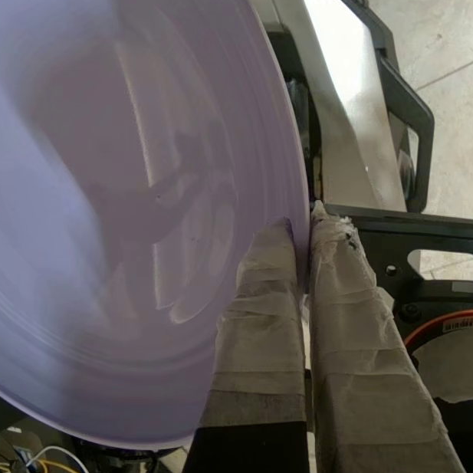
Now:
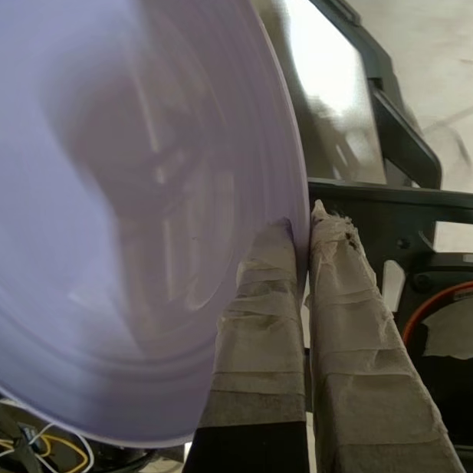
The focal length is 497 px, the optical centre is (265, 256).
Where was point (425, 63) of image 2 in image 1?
[405, 38]
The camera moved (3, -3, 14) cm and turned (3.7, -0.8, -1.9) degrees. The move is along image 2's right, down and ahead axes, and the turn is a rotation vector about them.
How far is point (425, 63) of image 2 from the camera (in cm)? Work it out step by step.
In image 1: (405, 38)
Lens distortion: small
Corrected for the turn = (405, 38) rotated by (-3.7, 0.8, 1.9) degrees = (415, 79)
Shift in y = 79 − 63 = 16 px
Pixels from centre = 79 − 256 = -177 px
Depth = (focal length × move down − pixels from centre × move ahead) ÷ shift = (497 × (-3) − (-177) × 14) ÷ 16 = (-1491 − (-2478)) ÷ 16 = 987 ÷ 16 = 61.7 cm
